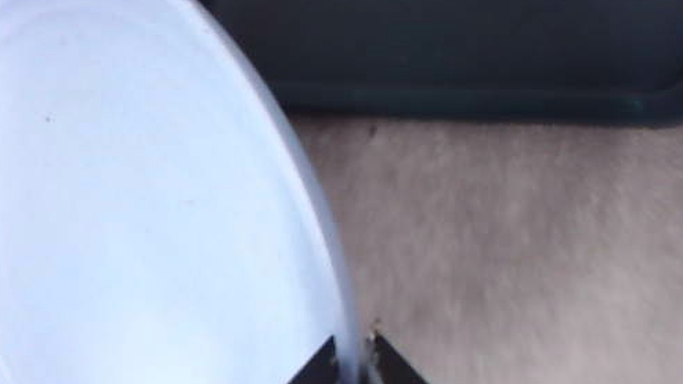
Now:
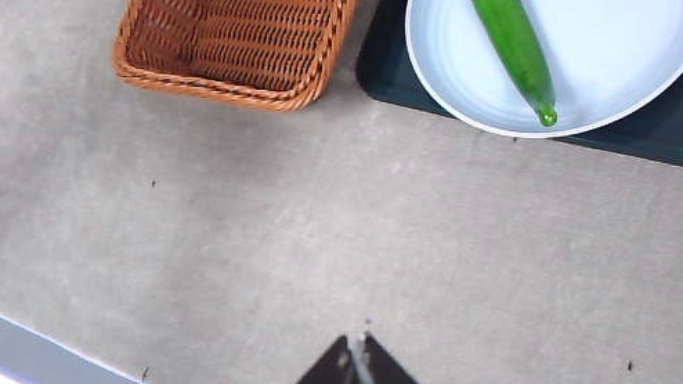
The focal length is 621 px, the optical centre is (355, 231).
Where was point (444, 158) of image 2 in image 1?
hidden
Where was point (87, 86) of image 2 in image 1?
out of view
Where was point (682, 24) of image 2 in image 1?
out of view
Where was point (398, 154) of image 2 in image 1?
hidden
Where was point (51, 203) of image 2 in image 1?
out of view
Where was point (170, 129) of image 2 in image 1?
out of view
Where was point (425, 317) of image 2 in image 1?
out of view
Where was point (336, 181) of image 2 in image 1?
hidden
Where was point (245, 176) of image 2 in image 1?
hidden
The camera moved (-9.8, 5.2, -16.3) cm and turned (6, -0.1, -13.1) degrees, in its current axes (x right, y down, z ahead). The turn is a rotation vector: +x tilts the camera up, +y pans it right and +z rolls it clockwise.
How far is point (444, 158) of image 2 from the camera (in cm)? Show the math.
Same point in image 1: hidden, so can't triangulate
Depth ≈ 45.0 cm
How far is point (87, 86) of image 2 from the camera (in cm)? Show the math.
Same point in image 1: out of view, so can't triangulate
Depth ≈ 59.0 cm
